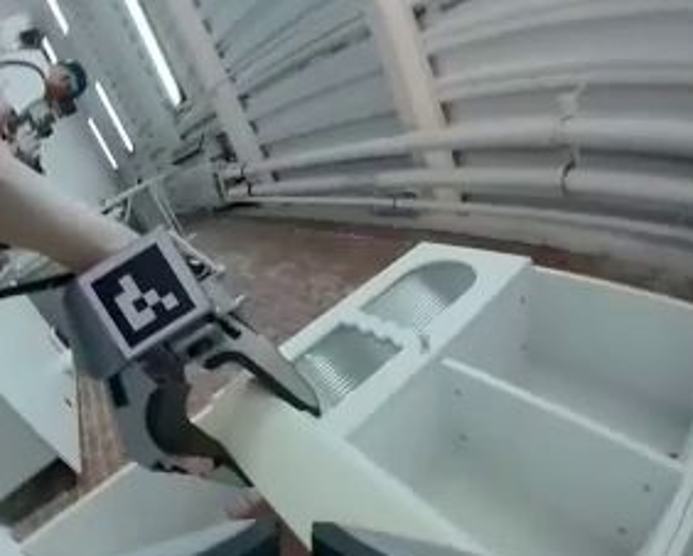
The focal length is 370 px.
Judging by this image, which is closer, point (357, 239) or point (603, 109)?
point (603, 109)

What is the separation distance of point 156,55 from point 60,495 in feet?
12.686

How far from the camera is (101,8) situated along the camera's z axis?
4.320 meters

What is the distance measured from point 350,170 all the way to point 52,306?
2.184 meters

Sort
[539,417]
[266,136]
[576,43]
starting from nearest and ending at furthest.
1. [539,417]
2. [576,43]
3. [266,136]

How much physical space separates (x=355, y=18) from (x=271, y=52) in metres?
0.964

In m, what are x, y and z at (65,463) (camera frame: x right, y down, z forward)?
(-1.011, 0.651, 1.009)

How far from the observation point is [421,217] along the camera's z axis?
6.310ft

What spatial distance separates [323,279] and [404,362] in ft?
3.967

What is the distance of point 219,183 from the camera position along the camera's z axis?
3.695 meters

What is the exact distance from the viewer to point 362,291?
89.3 centimetres

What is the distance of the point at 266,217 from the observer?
3.201m

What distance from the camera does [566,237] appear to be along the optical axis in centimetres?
141.8

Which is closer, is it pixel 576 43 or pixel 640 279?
pixel 640 279

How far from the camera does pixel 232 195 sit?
3.548 m

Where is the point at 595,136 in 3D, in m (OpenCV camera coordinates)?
(0.804, -0.468, 1.101)

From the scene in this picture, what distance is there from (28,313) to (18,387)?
86.4cm

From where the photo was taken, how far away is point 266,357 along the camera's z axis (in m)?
0.266

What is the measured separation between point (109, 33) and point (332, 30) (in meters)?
4.782

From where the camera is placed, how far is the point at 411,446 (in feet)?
2.109

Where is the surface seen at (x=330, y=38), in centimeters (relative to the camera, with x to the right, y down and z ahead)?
(-6.8, -153.5, 223.4)

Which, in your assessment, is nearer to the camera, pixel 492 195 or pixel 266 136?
pixel 492 195

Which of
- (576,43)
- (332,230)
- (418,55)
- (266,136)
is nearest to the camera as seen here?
(576,43)
